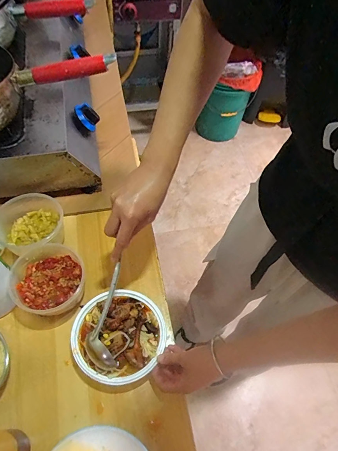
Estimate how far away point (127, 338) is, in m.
0.491
